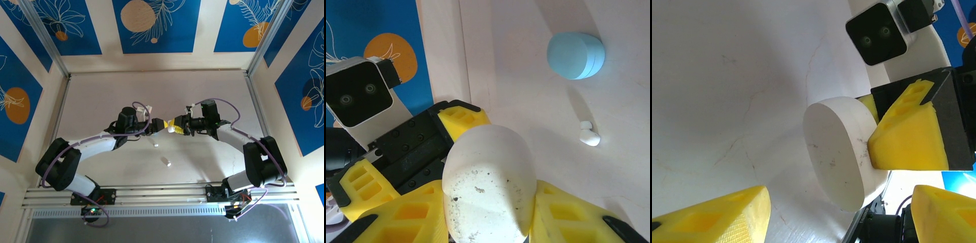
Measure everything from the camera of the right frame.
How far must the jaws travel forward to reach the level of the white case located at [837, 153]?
2.1cm
